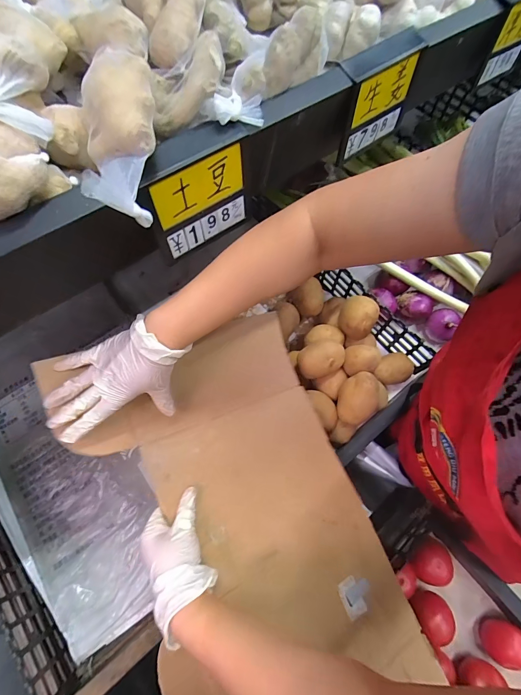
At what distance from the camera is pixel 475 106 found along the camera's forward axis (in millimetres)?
985

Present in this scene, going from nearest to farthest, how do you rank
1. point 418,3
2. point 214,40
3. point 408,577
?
point 214,40 → point 418,3 → point 408,577

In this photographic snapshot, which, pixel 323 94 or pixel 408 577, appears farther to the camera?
pixel 408 577

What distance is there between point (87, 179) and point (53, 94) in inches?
8.12

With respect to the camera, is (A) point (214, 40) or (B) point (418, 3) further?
(B) point (418, 3)

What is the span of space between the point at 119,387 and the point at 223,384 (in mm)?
172

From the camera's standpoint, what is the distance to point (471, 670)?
494 millimetres

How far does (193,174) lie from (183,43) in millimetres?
114

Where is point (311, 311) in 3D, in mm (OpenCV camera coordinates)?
(112, -79, 716)

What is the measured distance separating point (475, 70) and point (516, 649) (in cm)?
89.5

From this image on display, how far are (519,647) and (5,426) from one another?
96.7 centimetres

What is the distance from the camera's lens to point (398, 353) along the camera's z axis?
2.233ft

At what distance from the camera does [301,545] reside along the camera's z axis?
0.44 metres

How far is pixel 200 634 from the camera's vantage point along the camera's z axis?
0.30 meters

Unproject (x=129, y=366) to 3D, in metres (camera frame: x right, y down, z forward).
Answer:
(-0.149, 0.022, 0.369)

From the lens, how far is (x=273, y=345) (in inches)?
21.77

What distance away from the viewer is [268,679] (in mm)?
260

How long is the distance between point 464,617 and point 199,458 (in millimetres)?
530

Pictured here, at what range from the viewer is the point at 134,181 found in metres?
0.26

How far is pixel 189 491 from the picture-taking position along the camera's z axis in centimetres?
41.2

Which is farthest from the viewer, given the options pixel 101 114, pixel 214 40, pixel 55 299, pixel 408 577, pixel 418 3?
pixel 408 577

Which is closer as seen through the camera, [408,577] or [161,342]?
[161,342]

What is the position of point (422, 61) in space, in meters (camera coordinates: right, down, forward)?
(0.195, -0.346, 0.390)
